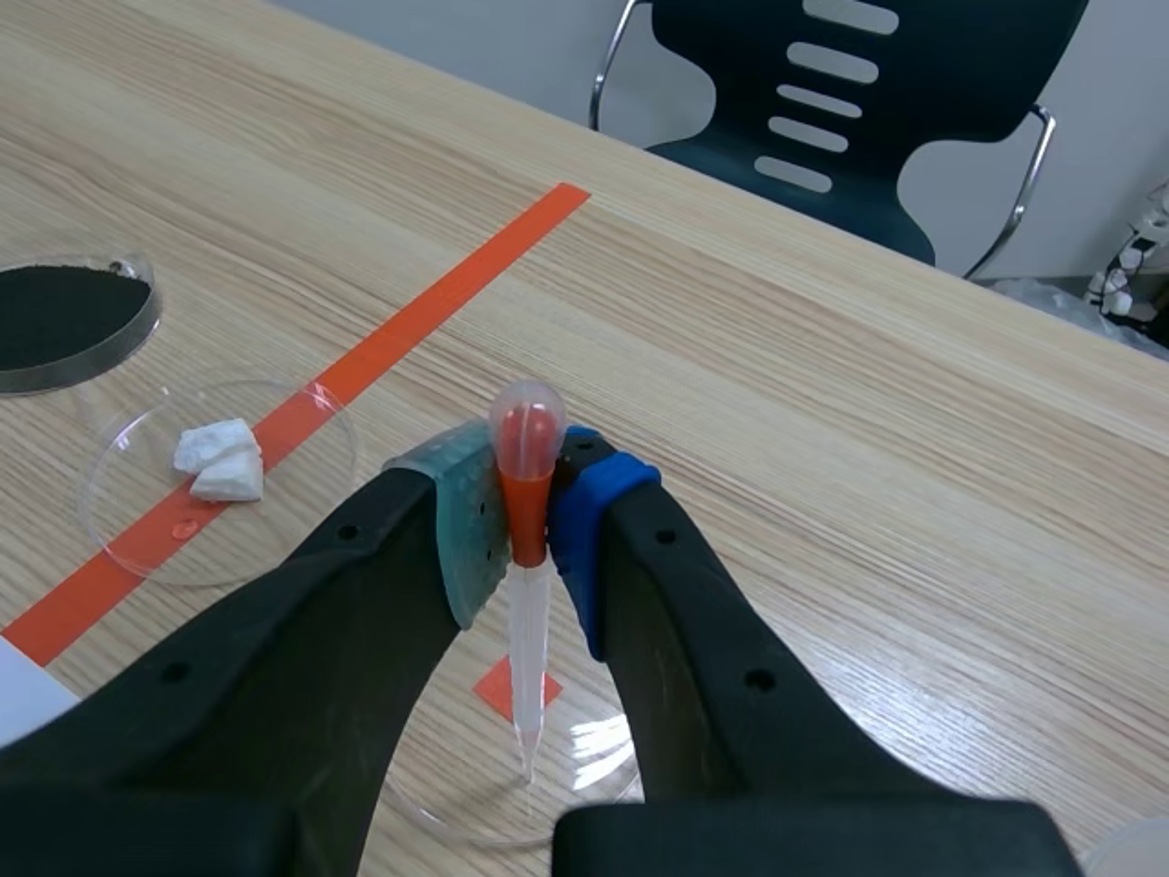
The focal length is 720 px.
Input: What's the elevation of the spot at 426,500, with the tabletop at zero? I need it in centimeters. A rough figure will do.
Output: 14 centimeters.
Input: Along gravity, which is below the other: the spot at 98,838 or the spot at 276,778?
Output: The spot at 276,778.
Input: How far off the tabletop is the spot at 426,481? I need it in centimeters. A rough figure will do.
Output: 14 centimeters.
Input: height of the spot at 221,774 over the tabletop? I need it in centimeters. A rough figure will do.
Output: 16 centimeters.
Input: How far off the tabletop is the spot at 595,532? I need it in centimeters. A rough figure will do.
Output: 14 centimeters.
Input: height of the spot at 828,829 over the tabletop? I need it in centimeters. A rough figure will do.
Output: 18 centimeters.
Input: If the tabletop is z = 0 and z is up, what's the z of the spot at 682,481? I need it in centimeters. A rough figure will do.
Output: 0 centimeters.
